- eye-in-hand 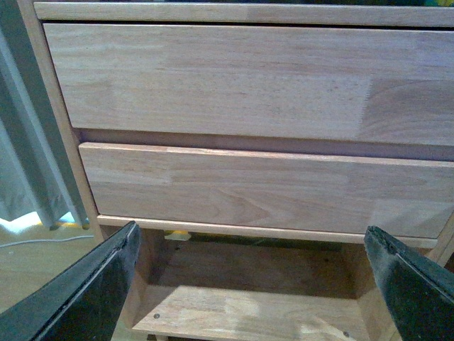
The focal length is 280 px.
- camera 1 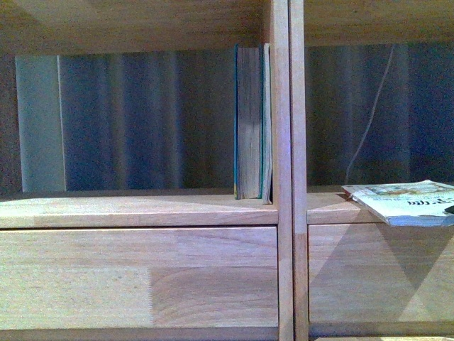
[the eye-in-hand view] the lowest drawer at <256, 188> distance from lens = 42 cm
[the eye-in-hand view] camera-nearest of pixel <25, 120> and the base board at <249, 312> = The base board at <249, 312>
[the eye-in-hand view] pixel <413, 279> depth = 8 cm
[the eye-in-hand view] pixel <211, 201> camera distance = 44 cm
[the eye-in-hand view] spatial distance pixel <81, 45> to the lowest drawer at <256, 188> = 29 cm
